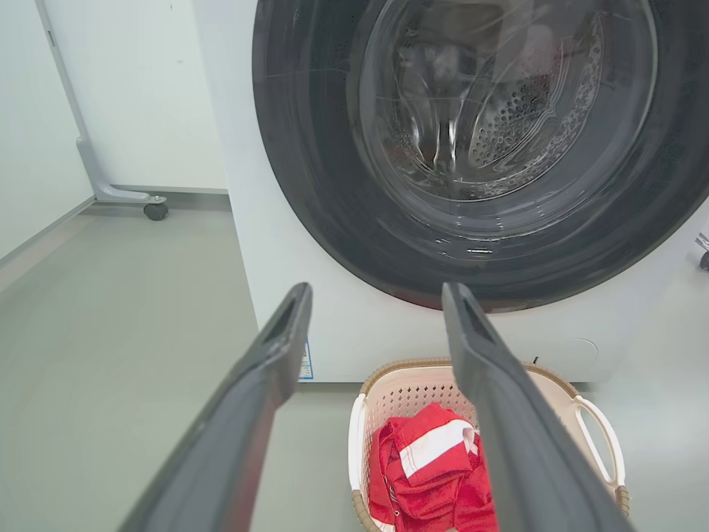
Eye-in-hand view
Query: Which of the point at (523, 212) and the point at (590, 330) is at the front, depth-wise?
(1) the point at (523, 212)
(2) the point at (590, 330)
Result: (1)
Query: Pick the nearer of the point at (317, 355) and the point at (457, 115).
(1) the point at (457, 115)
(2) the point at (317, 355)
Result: (1)
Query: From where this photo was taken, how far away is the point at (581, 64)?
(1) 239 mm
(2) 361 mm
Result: (2)
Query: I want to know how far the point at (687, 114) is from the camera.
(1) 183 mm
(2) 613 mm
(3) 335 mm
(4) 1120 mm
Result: (3)
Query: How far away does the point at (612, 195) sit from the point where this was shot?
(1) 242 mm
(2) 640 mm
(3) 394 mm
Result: (3)
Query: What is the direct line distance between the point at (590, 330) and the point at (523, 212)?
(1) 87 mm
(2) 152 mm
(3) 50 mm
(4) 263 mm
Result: (4)
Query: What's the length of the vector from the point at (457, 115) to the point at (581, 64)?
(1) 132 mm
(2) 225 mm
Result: (1)
